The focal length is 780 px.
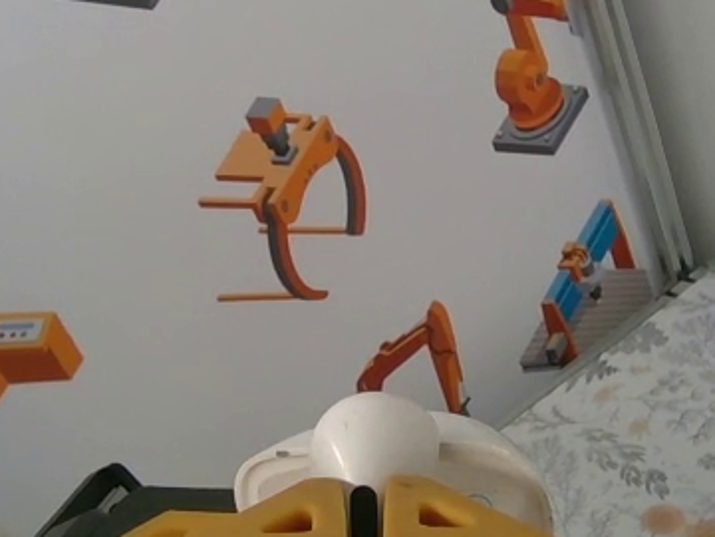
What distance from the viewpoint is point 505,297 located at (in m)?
0.812

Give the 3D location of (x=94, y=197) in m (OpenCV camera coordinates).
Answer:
(-0.208, -0.056, 0.617)

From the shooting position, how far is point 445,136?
74.5 centimetres

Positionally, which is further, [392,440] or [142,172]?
[142,172]

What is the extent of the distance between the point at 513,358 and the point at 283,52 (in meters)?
0.400

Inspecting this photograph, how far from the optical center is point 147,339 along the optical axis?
0.658m

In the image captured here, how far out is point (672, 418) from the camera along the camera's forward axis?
655mm

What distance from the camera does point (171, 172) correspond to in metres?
0.640

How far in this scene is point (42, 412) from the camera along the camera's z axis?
0.632 meters

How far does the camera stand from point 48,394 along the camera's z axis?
0.631 m

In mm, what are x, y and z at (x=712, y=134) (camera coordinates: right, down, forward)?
(369, -140, 804)

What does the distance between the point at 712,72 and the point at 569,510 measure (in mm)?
449

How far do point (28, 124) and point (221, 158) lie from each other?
152 mm

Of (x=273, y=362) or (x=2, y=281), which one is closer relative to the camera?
(x=2, y=281)

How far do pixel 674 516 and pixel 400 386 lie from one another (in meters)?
0.286

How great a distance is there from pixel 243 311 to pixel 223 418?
9.8cm

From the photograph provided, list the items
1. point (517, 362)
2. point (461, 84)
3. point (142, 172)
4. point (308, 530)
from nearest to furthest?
point (308, 530) < point (142, 172) < point (461, 84) < point (517, 362)

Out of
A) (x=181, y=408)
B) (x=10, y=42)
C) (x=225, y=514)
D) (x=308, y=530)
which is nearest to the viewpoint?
(x=308, y=530)

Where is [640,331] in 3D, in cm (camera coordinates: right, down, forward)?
(28.1, 6.2, 77.9)

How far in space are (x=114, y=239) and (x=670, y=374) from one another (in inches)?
19.57

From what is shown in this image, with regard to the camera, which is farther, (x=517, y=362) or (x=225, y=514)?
(x=517, y=362)

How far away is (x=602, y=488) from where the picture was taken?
24.45 inches

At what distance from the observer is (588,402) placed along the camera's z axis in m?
0.716
